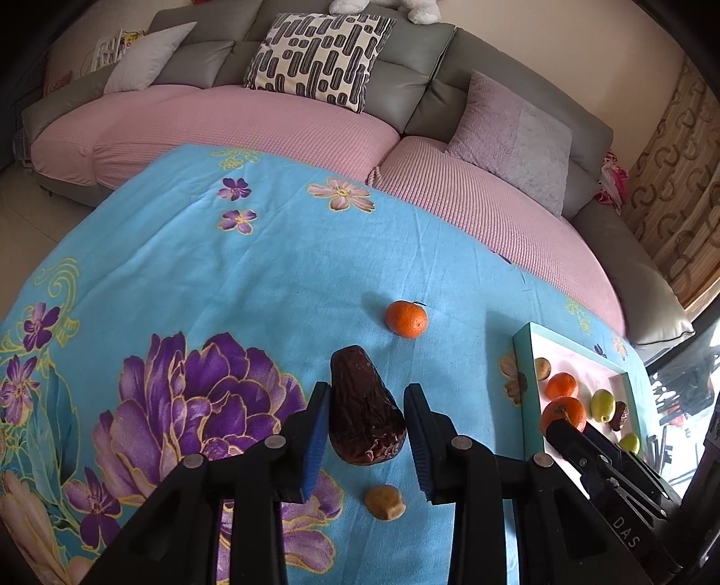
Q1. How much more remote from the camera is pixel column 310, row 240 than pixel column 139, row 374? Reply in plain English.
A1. I'd say 12.3 centimetres.

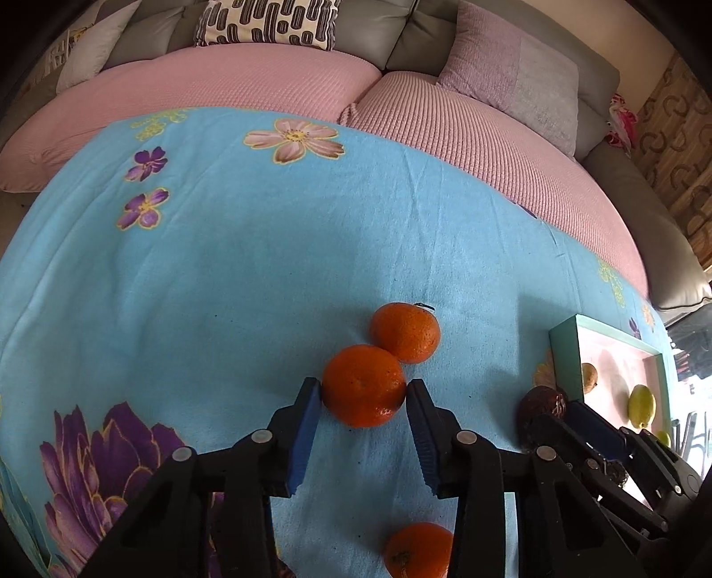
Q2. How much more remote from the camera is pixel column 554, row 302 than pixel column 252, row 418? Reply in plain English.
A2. I'd say 8.9 centimetres.

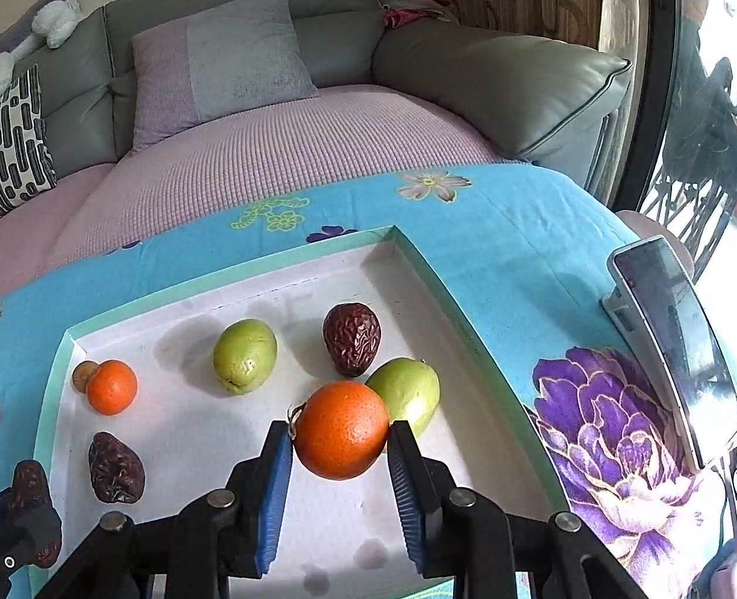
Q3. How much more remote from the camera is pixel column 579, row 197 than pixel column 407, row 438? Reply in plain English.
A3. I'd say 25.2 centimetres.

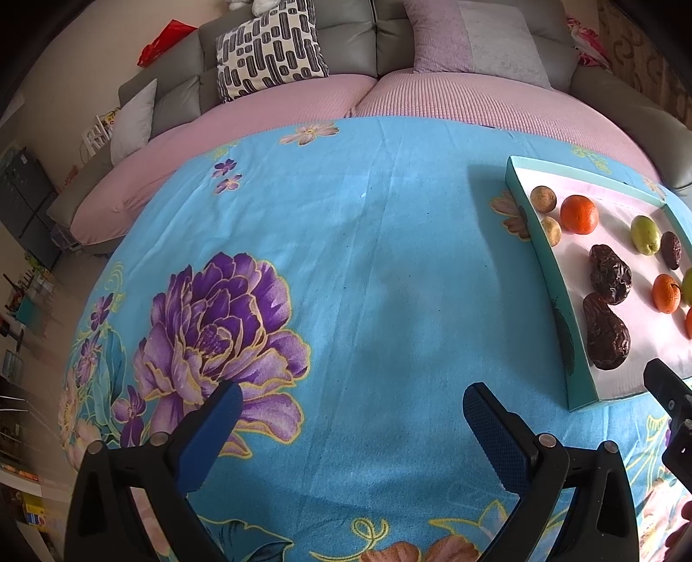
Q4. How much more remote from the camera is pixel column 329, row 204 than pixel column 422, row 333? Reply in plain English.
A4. I'd say 7.8 centimetres.

